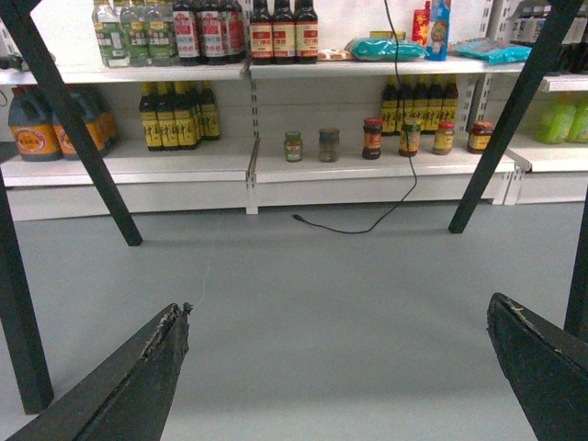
Query: Need depth of the point at (375,404) from the camera.
Result: It's roughly 0.69m from the lens.
Query: Tell which is farther away: the point at (105,404) or the point at (346,55).
Result: The point at (346,55) is the more distant one.
Query: Can you tell how far the point at (381,109) is from the camera?
Result: Close to 1.53m.
Query: Report the depth value at the point at (527,161).
Result: Roughly 1.29m.
Query: How far is the point at (317,63) from where the picture was taken?
Result: 1.16m, roughly.
